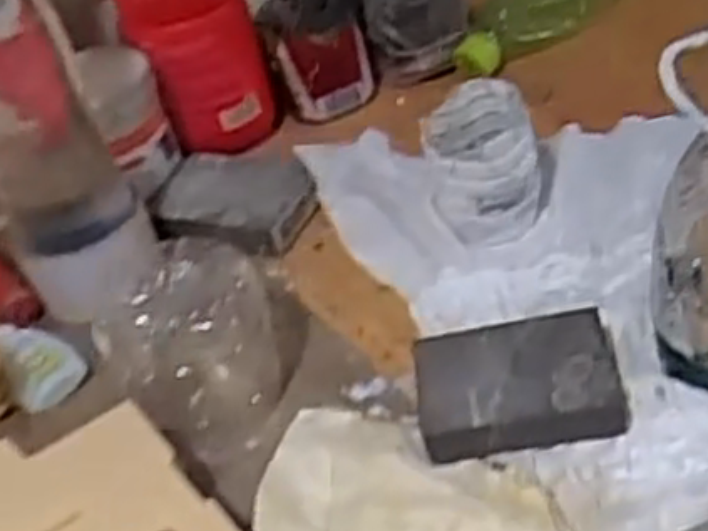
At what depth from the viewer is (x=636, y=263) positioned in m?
0.667

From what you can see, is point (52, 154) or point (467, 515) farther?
point (52, 154)

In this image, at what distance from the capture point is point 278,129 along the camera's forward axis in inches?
33.49

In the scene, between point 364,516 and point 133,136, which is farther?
point 133,136

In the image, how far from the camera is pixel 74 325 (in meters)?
0.743

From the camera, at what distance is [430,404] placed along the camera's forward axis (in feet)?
1.945

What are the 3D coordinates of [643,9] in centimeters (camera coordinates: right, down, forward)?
(21.2, -18.7, 88.3)

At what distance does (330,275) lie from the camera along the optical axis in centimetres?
72.2

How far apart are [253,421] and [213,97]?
0.262 metres

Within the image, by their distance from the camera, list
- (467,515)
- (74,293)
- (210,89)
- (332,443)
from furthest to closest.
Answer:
(210,89) → (74,293) → (332,443) → (467,515)

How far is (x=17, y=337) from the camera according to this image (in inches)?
28.08

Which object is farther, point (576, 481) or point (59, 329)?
point (59, 329)

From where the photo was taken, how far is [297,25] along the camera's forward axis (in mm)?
869

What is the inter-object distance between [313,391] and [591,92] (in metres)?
0.322

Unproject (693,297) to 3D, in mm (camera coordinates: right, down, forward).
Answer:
(159, 15, 558)

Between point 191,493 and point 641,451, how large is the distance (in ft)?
0.704

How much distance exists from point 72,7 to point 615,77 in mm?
421

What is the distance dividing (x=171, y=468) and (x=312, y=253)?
0.210 meters

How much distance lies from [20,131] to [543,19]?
0.372m

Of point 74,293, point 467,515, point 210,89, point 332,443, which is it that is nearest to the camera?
point 467,515

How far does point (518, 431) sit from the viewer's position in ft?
1.917

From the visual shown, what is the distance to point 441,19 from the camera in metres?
0.868

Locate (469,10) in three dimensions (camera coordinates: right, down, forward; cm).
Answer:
(8.3, -18.2, 87.4)
